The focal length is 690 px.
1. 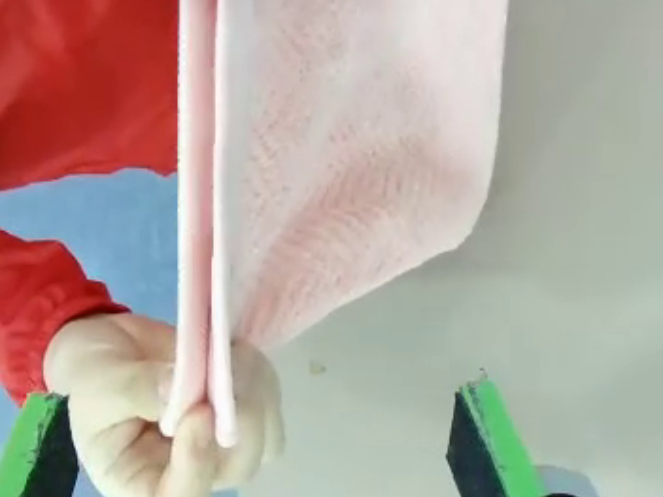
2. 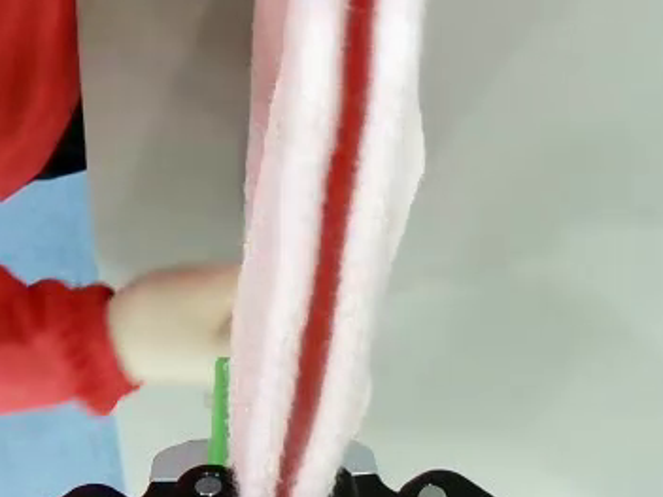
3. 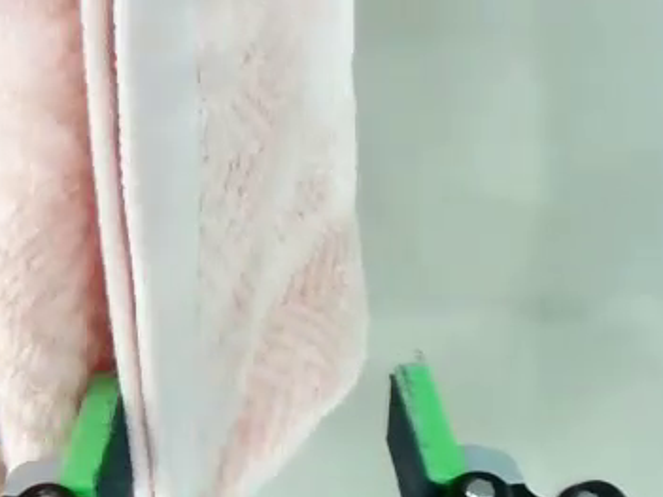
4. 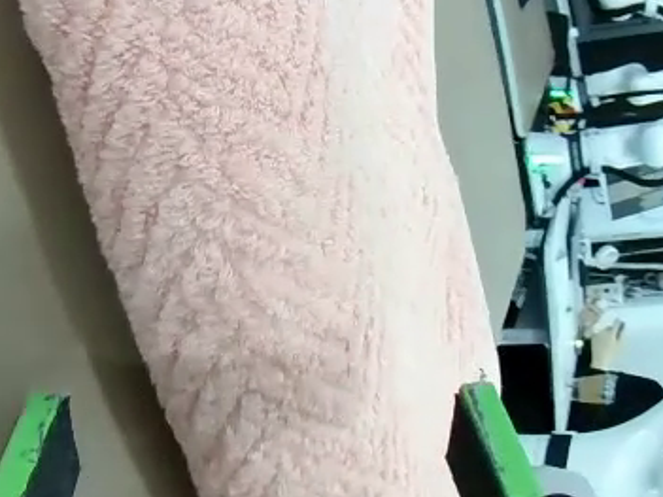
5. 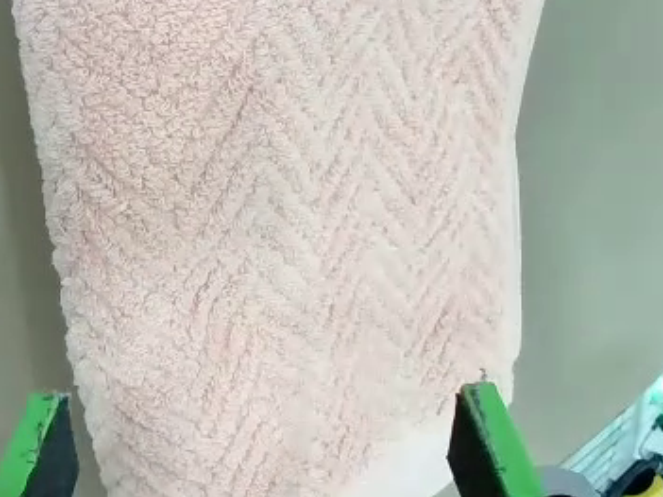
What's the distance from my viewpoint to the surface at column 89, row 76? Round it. Around 15 centimeters.
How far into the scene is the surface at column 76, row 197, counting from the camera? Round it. About 16 centimeters from the camera.
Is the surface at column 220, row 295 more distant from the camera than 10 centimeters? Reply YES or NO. YES
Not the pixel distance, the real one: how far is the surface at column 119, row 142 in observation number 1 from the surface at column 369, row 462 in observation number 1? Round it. ~41 centimeters
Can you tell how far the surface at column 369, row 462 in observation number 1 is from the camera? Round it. Somewhere near 70 centimeters.
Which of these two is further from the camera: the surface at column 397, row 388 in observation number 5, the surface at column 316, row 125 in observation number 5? I'd go with the surface at column 397, row 388 in observation number 5.
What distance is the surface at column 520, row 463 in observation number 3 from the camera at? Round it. Close to 58 centimeters.
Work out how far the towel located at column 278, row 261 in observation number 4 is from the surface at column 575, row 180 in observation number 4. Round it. Looks like 169 centimeters.
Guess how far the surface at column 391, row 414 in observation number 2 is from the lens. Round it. It's about 56 centimeters away.
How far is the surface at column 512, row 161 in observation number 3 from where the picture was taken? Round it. Depth: 52 centimeters.
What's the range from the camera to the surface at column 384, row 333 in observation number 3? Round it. Roughly 58 centimeters.
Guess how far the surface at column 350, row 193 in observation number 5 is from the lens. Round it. About 20 centimeters from the camera.
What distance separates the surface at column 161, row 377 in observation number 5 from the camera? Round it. It's about 18 centimeters away.
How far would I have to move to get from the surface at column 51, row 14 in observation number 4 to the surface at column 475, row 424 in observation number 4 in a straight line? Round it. That's roughly 12 centimeters.
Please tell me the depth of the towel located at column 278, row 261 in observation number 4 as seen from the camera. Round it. I'd estimate 14 centimeters.
